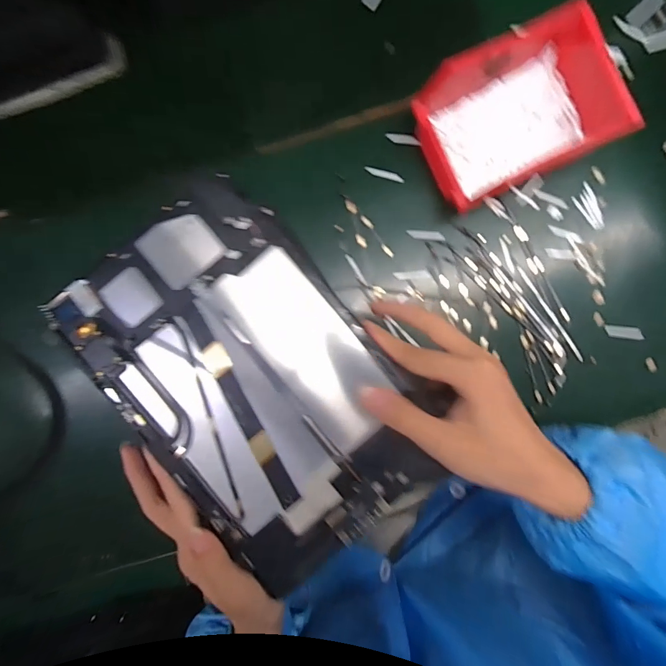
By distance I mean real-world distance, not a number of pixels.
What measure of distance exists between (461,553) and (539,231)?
33.0 cm

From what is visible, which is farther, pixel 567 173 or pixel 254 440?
pixel 567 173

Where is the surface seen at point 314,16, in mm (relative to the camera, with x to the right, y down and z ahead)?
(-17, -294, 368)

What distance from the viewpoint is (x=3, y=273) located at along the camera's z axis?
0.494 meters

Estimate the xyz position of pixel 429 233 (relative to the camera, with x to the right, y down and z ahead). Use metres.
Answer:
(0.094, -0.097, 0.386)

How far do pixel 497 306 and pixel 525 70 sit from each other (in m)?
0.209

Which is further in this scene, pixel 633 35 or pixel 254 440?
pixel 633 35

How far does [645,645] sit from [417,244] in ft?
1.109

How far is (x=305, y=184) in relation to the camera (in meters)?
0.378

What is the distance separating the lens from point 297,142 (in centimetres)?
37.9

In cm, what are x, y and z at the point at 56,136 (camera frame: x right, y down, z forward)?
(-33.5, -23.8, 48.0)

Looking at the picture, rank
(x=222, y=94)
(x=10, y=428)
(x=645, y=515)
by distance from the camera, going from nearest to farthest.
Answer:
(x=645, y=515) < (x=222, y=94) < (x=10, y=428)

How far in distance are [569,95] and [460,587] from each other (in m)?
0.446

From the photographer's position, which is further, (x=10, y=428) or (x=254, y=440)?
(x=10, y=428)

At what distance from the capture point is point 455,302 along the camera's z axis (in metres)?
0.385

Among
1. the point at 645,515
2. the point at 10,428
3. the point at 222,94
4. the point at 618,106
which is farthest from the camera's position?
the point at 10,428

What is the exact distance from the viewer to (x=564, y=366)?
1.236ft

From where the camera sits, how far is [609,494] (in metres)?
0.236

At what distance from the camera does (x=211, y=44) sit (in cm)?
34.7

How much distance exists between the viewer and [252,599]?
0.250 m

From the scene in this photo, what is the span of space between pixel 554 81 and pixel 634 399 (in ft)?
0.990

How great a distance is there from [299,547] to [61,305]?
0.714 feet

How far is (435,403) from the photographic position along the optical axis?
0.260 m
